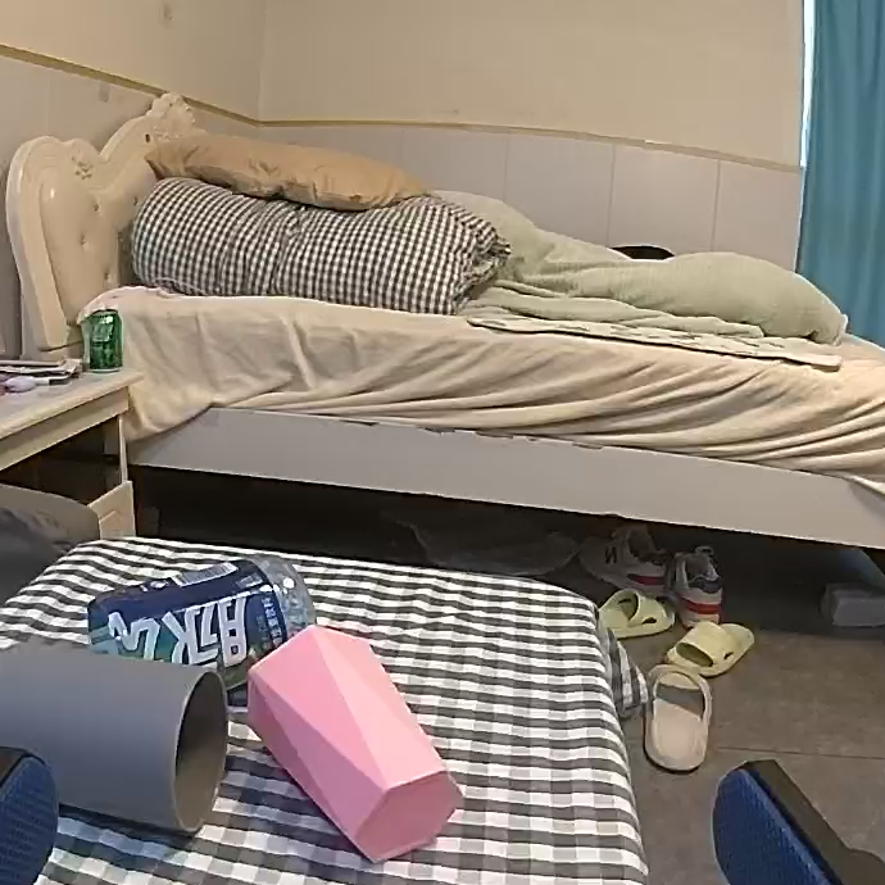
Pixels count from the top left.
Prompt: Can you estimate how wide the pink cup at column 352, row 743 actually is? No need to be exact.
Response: 6 cm

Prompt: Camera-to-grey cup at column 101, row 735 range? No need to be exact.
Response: 29 cm

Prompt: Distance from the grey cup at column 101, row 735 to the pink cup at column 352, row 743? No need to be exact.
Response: 10 cm

